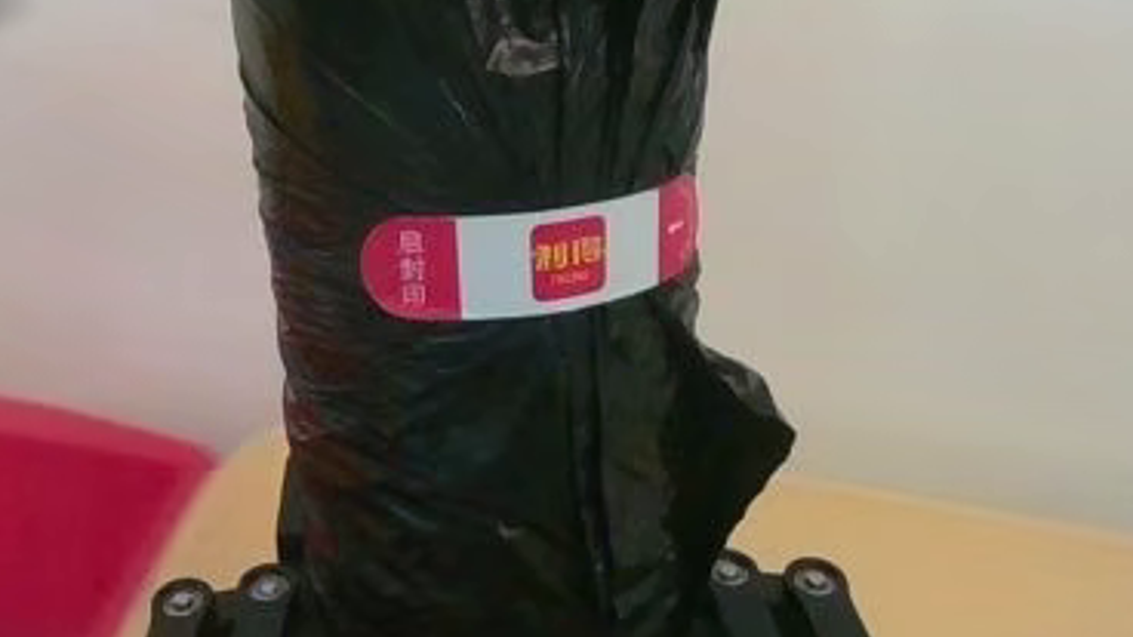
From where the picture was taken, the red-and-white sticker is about 0.110 meters away.
